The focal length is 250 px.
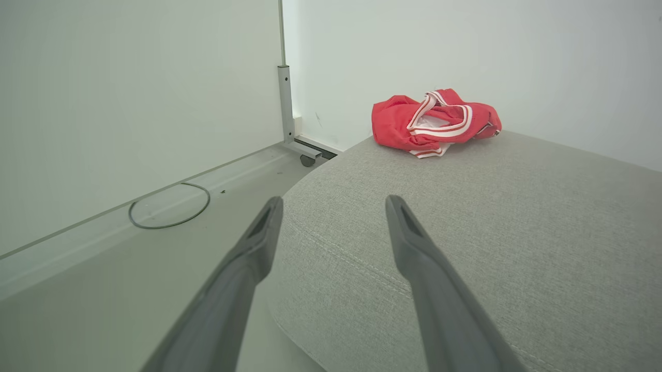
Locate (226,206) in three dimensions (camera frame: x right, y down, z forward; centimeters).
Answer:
(-35.0, 3.7, 82.6)

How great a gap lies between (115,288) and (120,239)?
181 mm

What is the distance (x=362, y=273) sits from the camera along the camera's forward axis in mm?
268

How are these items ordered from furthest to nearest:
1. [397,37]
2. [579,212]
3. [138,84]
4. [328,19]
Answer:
[328,19] → [397,37] → [138,84] → [579,212]

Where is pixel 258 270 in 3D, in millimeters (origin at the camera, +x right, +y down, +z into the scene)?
(-25, 25, 84)

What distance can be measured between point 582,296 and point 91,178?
94.4 cm

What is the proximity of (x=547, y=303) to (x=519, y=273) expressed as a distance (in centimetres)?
3.2

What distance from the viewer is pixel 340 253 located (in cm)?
28.2

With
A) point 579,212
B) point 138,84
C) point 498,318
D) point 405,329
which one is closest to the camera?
point 498,318

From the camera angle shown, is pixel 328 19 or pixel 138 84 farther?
pixel 328 19

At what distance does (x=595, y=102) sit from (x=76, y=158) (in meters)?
1.230

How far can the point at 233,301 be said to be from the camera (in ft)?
0.219

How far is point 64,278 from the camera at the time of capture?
0.575 m

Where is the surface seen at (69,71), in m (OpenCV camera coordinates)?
(-0.576, -0.273, 0.513)

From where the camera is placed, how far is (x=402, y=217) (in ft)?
0.308

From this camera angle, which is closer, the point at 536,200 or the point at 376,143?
the point at 536,200

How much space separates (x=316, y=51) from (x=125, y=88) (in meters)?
0.621

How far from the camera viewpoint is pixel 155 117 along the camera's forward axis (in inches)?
26.64

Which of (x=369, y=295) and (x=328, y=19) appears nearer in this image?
(x=369, y=295)

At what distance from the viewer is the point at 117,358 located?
43.8cm

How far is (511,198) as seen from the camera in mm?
302

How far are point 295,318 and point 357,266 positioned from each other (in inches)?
5.65

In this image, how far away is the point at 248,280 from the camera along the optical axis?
0.077 metres
